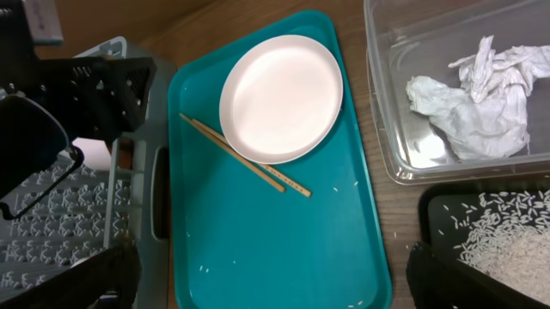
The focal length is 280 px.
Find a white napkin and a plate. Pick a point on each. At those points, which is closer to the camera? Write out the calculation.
White napkin: at (478, 112), depth ≈ 26.2 cm
Plate: at (284, 86), depth ≈ 40.4 cm
Comparison: 26.2 < 40.4
Answer: white napkin
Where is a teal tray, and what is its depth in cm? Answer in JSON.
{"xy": [278, 250], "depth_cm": 36.6}
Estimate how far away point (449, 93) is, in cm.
29.6
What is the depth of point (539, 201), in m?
0.260
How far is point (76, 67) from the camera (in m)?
0.233
